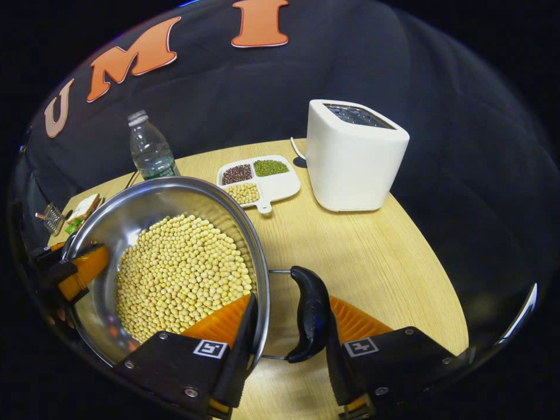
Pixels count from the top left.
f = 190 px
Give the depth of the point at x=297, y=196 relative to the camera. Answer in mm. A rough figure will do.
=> About 348 millimeters from the camera.
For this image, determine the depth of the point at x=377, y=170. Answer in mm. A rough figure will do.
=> Approximately 249 millimeters.
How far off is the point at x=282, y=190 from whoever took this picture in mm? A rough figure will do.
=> About 345 millimeters from the camera.
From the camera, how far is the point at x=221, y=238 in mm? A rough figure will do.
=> Roughly 199 millimeters from the viewpoint.
